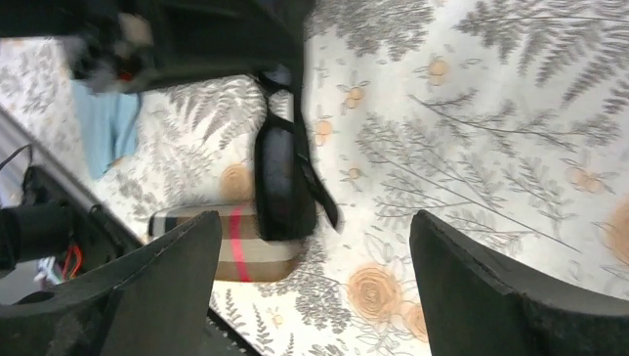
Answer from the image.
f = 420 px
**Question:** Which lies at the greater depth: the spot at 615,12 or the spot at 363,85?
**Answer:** The spot at 363,85.

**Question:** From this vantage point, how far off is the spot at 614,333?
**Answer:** 48 mm.

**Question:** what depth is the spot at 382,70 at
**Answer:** 297 mm.

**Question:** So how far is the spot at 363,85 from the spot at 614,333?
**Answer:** 271 mm.

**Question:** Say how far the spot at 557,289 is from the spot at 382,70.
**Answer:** 238 mm.

